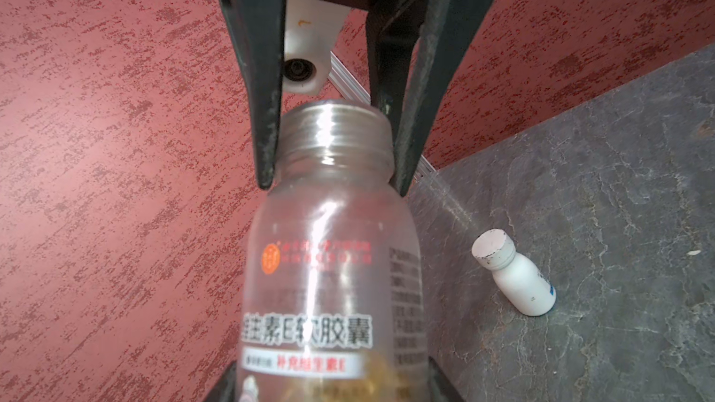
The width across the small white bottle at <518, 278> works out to 3.4 cm.
